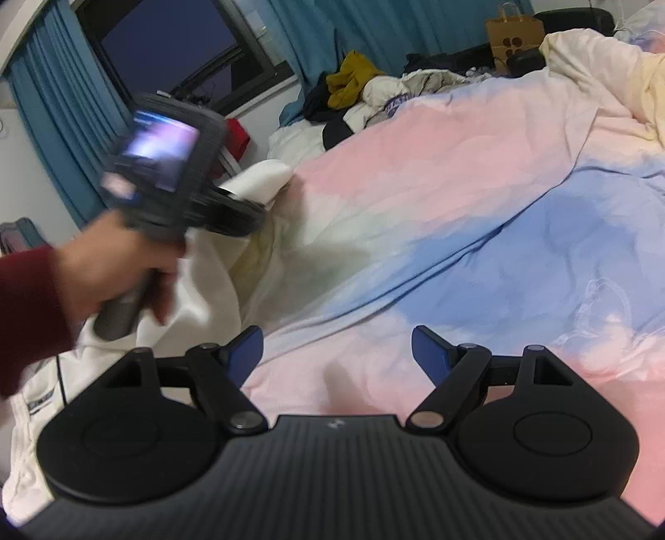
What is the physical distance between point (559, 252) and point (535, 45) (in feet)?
4.671

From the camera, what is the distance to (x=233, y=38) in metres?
1.383

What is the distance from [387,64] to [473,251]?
4.769 ft

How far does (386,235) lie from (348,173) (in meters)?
0.183

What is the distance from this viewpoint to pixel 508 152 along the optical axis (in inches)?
13.03

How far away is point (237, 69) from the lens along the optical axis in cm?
149.3

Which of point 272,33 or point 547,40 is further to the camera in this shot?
point 272,33

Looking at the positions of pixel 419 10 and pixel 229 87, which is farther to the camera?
pixel 229 87

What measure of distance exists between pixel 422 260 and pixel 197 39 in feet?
6.253

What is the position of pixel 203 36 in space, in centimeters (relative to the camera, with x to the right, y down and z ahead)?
(-78.7, -128.6, 134.8)

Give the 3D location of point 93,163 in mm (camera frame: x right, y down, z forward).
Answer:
(-1559, -589, 1451)

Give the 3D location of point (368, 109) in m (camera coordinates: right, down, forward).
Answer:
(0.113, -0.528, 1.030)

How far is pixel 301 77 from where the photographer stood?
4.146ft

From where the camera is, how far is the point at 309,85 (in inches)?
51.02

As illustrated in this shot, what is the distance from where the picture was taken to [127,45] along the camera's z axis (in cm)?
128.7

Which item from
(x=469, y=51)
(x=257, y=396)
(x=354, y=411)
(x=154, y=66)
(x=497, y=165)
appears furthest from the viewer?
(x=154, y=66)

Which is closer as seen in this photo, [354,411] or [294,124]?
[354,411]

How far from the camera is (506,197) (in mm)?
285

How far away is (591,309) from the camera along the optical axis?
0.516ft

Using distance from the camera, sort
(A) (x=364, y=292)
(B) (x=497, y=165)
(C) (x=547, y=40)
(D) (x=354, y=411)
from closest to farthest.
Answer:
(D) (x=354, y=411) < (A) (x=364, y=292) < (B) (x=497, y=165) < (C) (x=547, y=40)

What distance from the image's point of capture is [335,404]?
20.6cm

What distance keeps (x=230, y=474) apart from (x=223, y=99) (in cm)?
183.0

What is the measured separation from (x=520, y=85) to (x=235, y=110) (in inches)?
58.23
